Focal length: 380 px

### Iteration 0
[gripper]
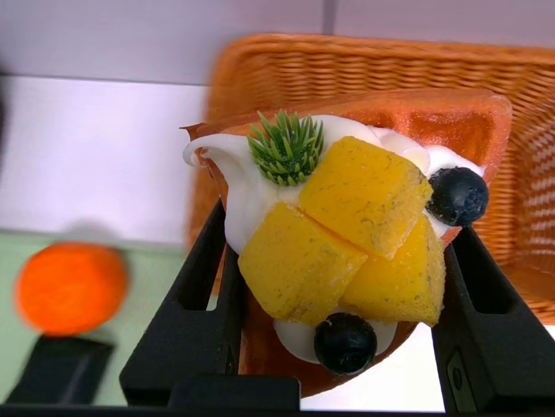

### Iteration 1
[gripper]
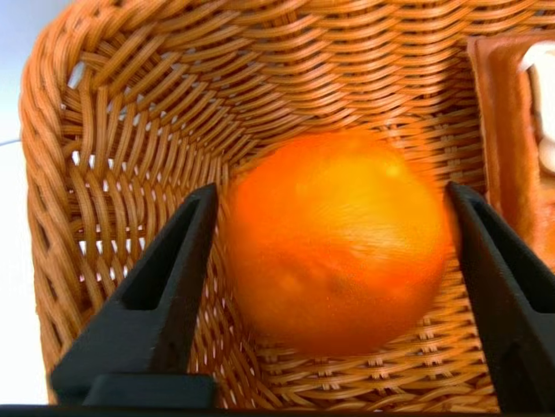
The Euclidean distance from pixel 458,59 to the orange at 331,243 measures 10.0 cm.
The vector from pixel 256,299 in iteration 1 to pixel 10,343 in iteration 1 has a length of 18.2 cm.
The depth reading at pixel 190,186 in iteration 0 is 36.6 cm.
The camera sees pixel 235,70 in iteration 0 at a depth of 29.4 cm.
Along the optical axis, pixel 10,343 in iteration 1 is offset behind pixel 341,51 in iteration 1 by 7.7 cm.
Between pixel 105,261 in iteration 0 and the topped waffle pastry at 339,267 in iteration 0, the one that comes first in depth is the topped waffle pastry at 339,267 in iteration 0.
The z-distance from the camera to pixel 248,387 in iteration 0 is 6.6 cm.
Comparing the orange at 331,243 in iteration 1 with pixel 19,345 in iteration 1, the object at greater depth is pixel 19,345 in iteration 1.
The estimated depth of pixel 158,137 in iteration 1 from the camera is 14.9 cm.
